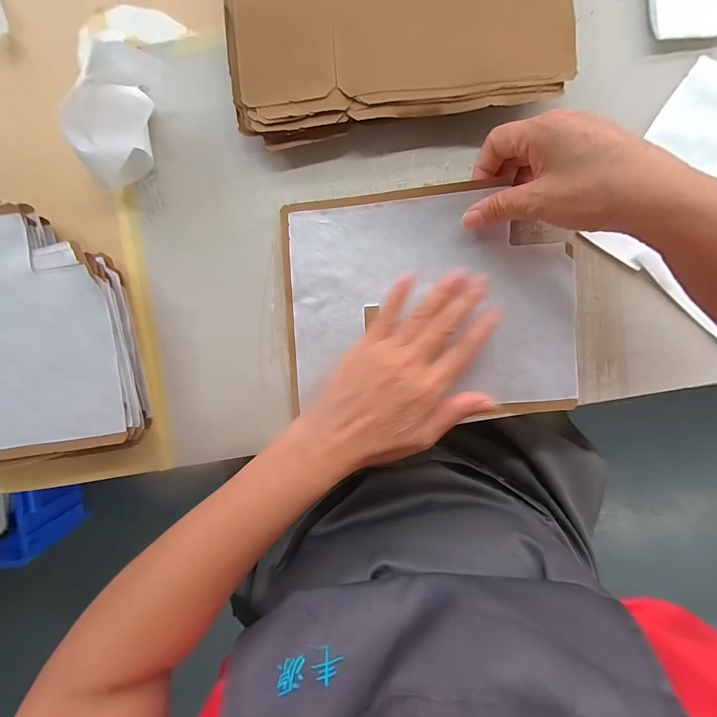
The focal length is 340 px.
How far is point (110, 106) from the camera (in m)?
0.248
